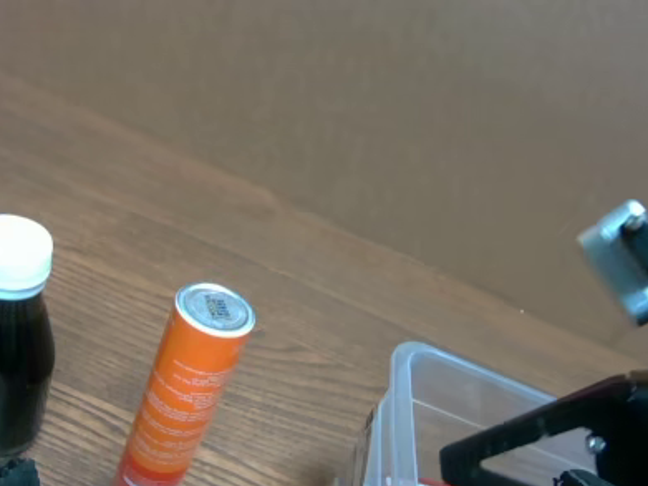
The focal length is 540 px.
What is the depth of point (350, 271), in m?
0.541
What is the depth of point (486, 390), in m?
0.280
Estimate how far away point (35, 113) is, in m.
0.546
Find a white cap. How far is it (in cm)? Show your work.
Pixel: (10, 241)
Opposite edges: (9, 214), (9, 299)
Size in the image = 299 - 214 = 85 px
Actual size ~ 3.5 cm
Depth = focal length * actual size / size in the image = 540 * 3.5 / 85 = 22.2 cm
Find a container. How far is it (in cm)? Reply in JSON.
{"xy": [448, 398], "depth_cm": 28.2}
